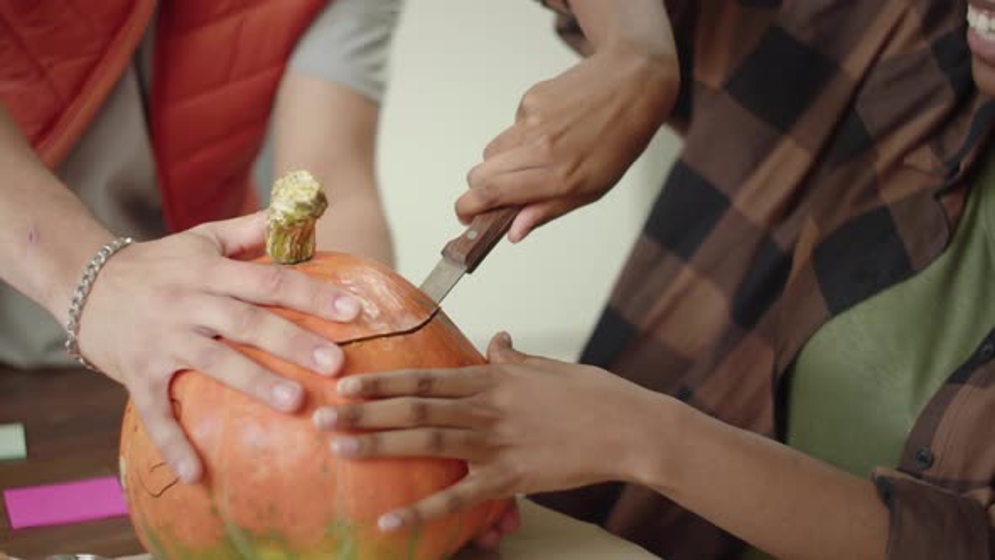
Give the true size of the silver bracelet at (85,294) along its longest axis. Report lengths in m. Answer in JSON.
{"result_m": 0.065}

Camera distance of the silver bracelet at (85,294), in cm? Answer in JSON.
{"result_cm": 106.3}

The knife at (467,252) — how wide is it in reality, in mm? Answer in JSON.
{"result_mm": 19}

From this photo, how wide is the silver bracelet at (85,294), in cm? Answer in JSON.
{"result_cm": 0.7}

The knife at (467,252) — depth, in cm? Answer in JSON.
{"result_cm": 109.6}

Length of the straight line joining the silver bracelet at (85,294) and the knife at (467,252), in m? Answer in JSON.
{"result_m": 0.202}

